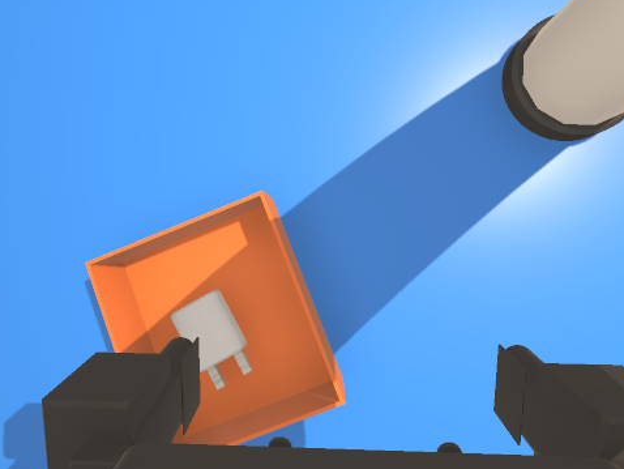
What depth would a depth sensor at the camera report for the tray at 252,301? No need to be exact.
Approx. 12 in.
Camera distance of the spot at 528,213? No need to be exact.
Approx. 12 in.
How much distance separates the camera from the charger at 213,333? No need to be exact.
Approx. 11 in.
